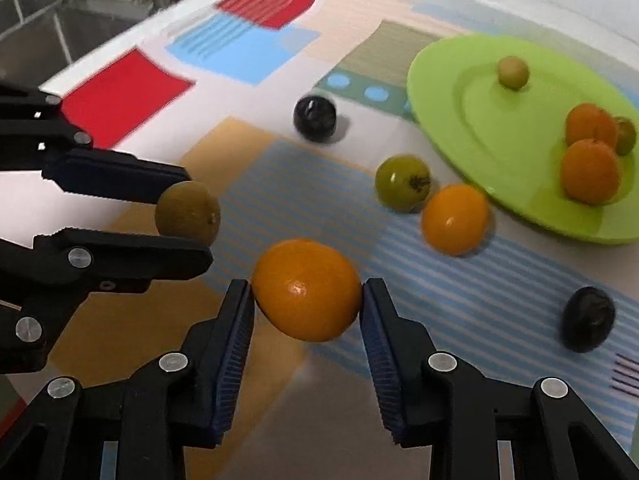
### What's the actual width across the orange? Report lengths in cm. Return JSON.
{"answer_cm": 3.3}

### Depth of the orange from the viewer? Report lengths in cm. Return JSON.
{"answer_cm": 10.2}

